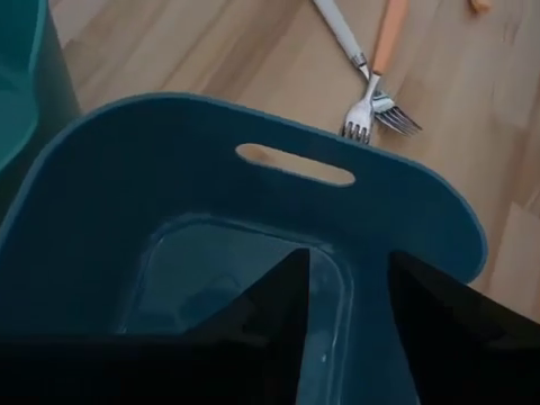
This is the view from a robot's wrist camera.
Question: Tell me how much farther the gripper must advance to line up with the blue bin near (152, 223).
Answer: Roughly 11.2 centimeters.

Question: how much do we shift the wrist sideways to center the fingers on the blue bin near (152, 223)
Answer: 11.5 centimeters left.

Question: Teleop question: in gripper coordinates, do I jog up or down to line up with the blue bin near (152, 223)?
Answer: Down.

